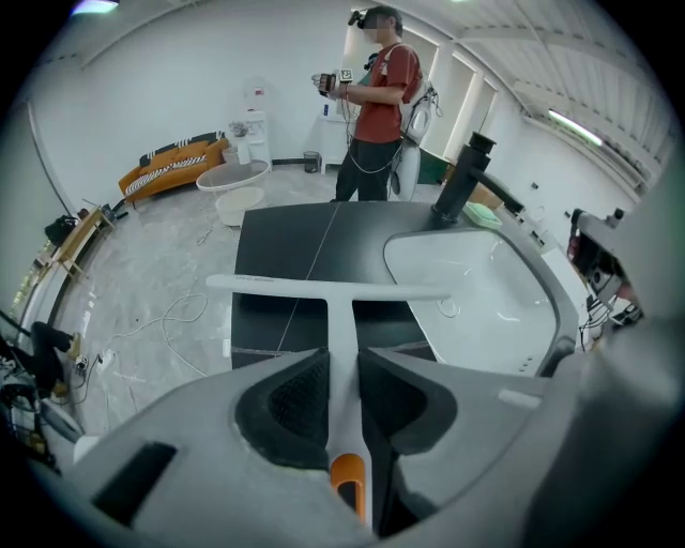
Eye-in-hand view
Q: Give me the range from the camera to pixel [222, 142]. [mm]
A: About 1565 millimeters
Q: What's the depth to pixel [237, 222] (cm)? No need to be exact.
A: About 120 centimeters
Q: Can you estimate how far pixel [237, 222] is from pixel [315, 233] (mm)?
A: About 1343 millimeters
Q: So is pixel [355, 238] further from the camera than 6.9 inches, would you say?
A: Yes
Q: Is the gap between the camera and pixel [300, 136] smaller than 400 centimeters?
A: Yes
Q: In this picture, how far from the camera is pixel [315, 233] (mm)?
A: About 222 millimeters
